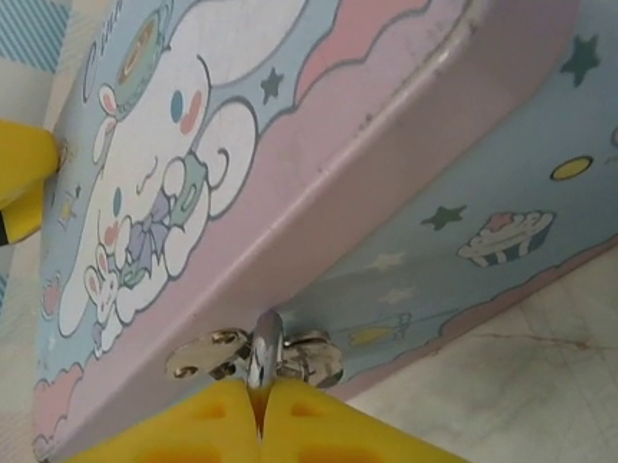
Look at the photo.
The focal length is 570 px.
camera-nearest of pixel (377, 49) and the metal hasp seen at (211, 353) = pixel (377, 49)
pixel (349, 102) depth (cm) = 7.1
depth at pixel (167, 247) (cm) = 10.7
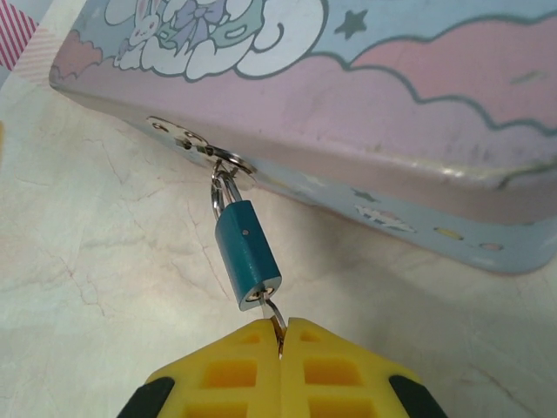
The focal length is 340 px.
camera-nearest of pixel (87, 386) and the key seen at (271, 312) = key seen at (271, 312)
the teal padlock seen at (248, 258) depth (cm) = 8.8
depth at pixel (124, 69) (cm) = 9.9
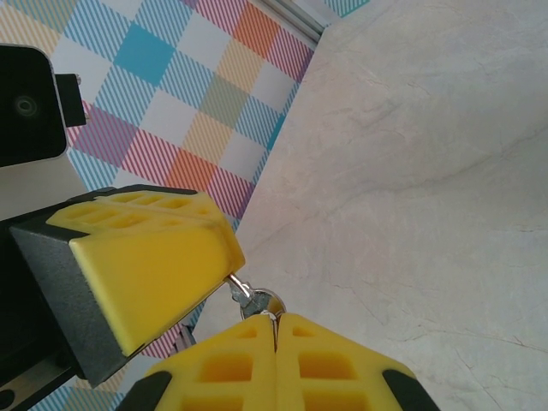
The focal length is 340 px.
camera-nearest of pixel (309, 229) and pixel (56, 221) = pixel (56, 221)
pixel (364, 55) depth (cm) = 54.1
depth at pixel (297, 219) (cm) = 51.5
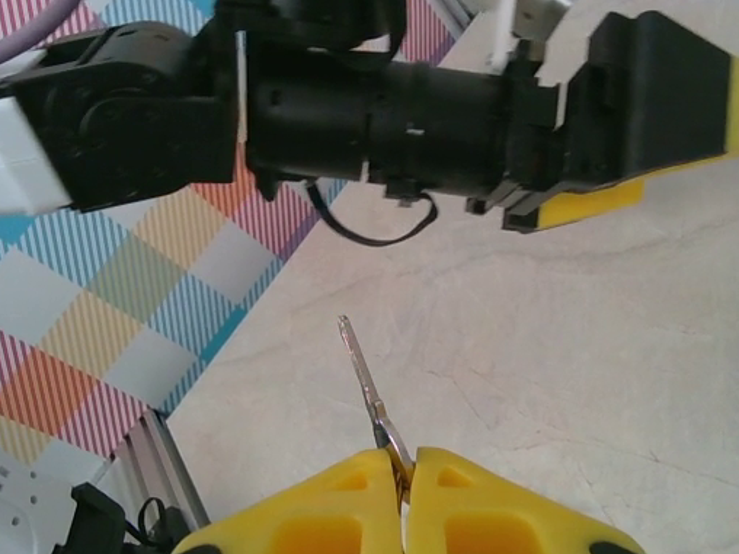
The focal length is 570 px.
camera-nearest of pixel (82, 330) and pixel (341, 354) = pixel (341, 354)
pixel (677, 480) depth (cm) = 29.5
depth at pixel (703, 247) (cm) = 36.1
